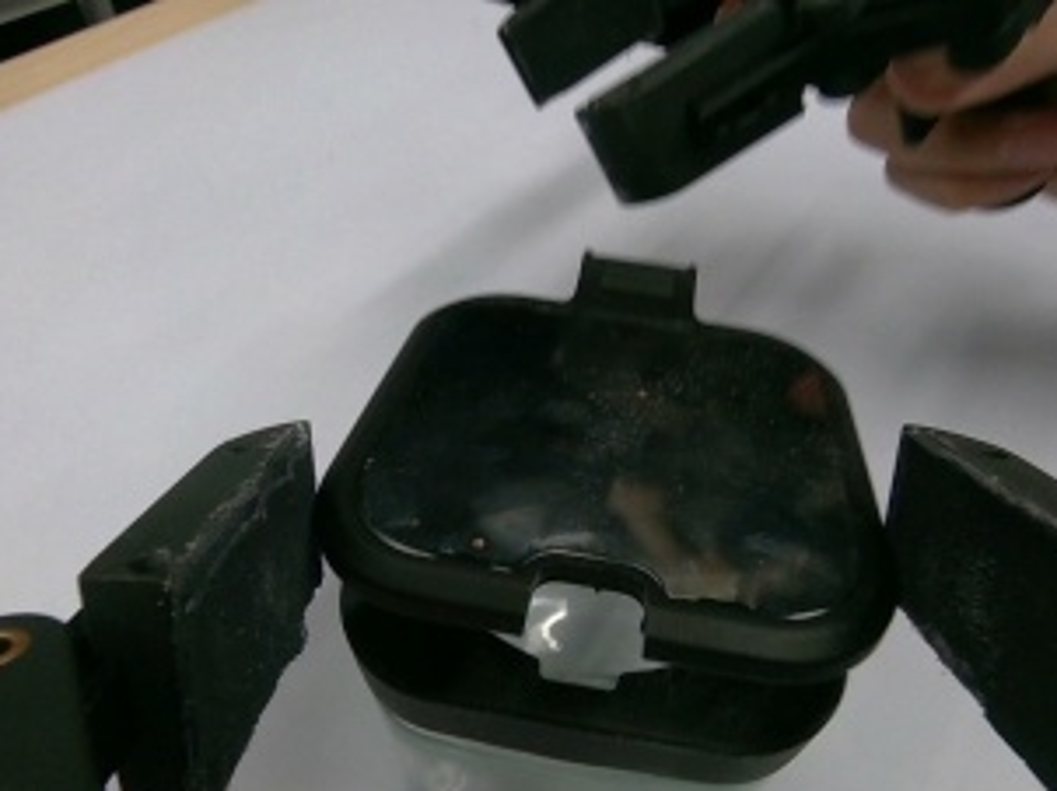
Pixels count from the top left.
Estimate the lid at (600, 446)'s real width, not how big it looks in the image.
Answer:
7.9cm
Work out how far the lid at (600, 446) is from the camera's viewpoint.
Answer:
12.2cm
